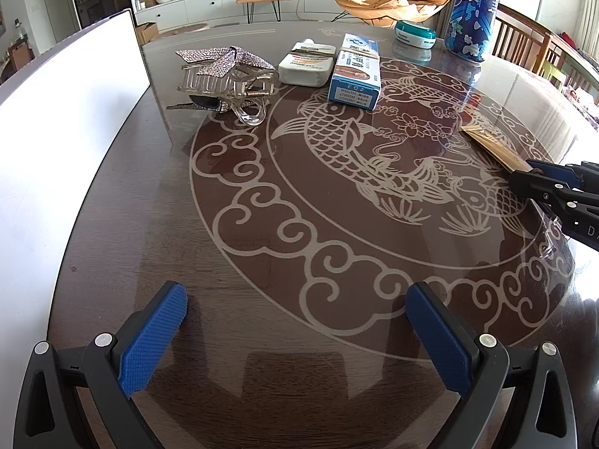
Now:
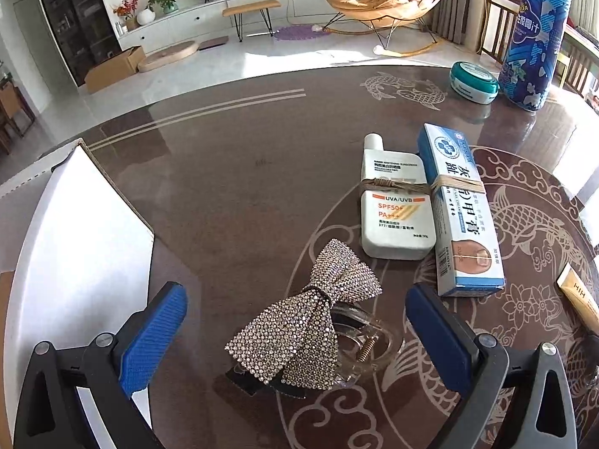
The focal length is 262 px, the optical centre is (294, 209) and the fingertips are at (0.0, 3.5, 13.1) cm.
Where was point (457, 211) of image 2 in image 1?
[347, 58]
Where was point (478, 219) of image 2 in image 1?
[364, 64]
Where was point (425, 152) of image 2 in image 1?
[339, 44]
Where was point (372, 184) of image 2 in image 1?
[294, 51]
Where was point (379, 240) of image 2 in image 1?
[286, 66]
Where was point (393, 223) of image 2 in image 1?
[300, 63]
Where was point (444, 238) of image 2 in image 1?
[334, 69]
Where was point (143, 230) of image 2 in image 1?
[144, 74]
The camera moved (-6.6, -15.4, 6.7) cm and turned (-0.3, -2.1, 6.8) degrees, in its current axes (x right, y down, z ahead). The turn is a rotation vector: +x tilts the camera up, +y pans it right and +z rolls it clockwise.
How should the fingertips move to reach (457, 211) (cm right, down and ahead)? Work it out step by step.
Same point in image 1: (347, 58)
Lens distortion: too large to triangulate
Estimated depth ≈ 14.9 cm
Right of the camera ≈ 10.8 cm
Down from the camera ≈ 0.1 cm
Offset = (right, down, depth) - fingertips = (10.8, 0.1, 14.9) - (0.0, 3.5, 13.1) = (10.8, -3.4, 1.8) cm
Between the fingers? no
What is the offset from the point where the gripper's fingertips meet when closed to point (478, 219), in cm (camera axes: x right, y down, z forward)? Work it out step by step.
Same point in image 1: (364, 64)
Lens distortion: too large to triangulate
Estimated depth ≈ 14.5 cm
Right of the camera ≈ 12.4 cm
Down from the camera ≈ 0.6 cm
Offset = (right, down, depth) - fingertips = (12.4, 0.6, 14.5) - (0.0, 3.5, 13.1) = (12.4, -2.9, 1.4) cm
Between the fingers? no
